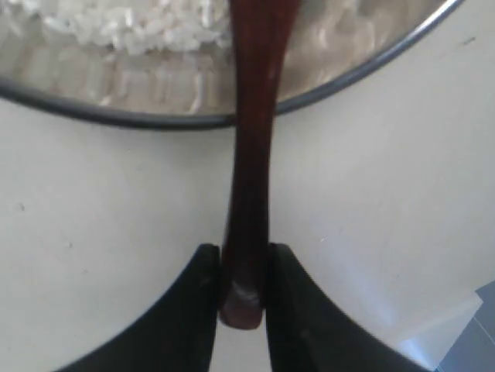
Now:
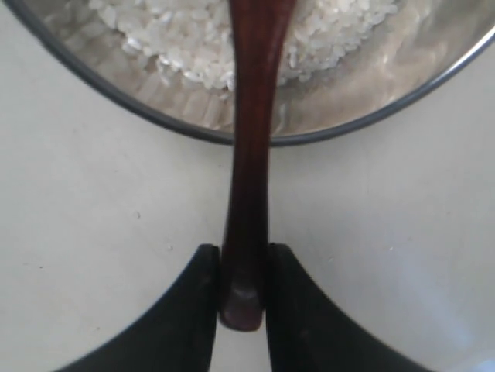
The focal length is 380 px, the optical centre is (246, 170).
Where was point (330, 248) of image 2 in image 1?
hidden
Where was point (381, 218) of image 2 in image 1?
[314, 208]
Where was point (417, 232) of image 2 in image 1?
[349, 222]
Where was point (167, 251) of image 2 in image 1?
[65, 250]
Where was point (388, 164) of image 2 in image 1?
[323, 152]
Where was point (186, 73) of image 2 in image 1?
[47, 19]
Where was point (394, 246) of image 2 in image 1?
[326, 237]
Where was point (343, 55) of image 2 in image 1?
hidden
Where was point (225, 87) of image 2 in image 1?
[111, 45]
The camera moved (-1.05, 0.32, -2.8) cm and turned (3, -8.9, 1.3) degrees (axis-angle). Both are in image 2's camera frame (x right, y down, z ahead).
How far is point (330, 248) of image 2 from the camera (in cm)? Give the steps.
Same point in image 1: hidden, so can't triangulate
Depth ≈ 26.5 cm
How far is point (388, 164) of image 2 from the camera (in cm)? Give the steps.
Same point in image 1: (323, 152)
Lens distortion: small
Without the rotation = (323, 152) rotated by (-3, 8.9, -1.3) degrees = (387, 169)
Parallax in y = 169 - 164 = 5 px, too small to triangulate
Depth ≈ 22.8 cm
